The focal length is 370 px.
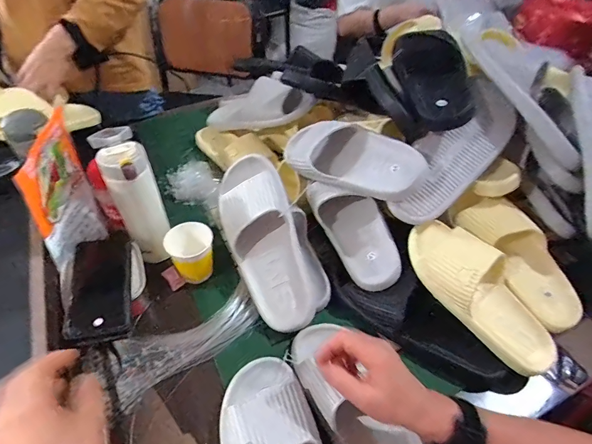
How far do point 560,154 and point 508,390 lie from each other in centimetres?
34.1

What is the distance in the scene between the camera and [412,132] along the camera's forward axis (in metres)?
0.56

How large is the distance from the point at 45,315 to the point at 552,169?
740 millimetres

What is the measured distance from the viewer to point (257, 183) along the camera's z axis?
1.870ft

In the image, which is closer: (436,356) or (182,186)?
(436,356)

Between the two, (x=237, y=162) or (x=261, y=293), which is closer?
(x=261, y=293)

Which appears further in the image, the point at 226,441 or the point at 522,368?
the point at 522,368

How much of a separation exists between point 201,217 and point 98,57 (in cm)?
42.4

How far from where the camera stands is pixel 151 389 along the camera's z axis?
49.2cm

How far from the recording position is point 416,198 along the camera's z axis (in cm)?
55.2

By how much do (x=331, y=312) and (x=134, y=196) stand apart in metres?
0.35

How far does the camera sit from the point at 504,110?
1.879 ft

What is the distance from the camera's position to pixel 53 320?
1.574 ft

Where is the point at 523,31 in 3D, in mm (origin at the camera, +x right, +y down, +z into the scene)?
(661, -552, 1077)

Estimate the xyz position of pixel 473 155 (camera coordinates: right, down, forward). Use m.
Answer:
(0.271, -0.101, 0.566)

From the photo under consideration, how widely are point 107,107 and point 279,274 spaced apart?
0.65m

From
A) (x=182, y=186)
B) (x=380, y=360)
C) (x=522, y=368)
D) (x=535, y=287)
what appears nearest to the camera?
(x=380, y=360)

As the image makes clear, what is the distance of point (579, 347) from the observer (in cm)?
58.8

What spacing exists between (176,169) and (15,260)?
33.2 centimetres

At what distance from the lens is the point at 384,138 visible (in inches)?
22.37

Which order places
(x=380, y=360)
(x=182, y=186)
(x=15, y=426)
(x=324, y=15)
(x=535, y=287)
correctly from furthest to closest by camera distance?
1. (x=324, y=15)
2. (x=182, y=186)
3. (x=535, y=287)
4. (x=380, y=360)
5. (x=15, y=426)

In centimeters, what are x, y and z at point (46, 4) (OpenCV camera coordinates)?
(-49.6, -43.2, 73.9)

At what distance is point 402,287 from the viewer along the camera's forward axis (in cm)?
53.8
